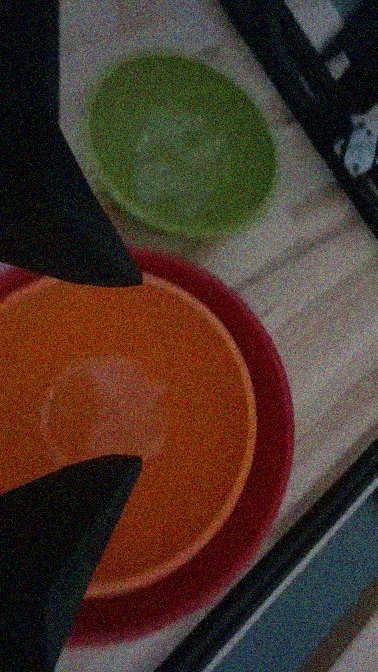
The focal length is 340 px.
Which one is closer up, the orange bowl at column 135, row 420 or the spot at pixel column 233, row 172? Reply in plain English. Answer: the orange bowl at column 135, row 420
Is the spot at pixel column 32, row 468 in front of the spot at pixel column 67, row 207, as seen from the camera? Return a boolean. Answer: False
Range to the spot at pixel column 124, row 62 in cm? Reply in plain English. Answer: Maybe 30.6 centimetres.
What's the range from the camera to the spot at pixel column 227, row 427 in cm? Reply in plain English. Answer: Depth: 27.7 centimetres.
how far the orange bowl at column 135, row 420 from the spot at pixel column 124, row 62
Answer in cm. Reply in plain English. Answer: That's roughly 32.6 centimetres.
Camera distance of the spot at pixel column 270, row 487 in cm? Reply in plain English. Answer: 25.6 centimetres from the camera.
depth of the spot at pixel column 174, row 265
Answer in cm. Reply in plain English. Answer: Looks like 26.5 centimetres.
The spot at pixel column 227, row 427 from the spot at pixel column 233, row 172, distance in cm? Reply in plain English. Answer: ~26.4 centimetres
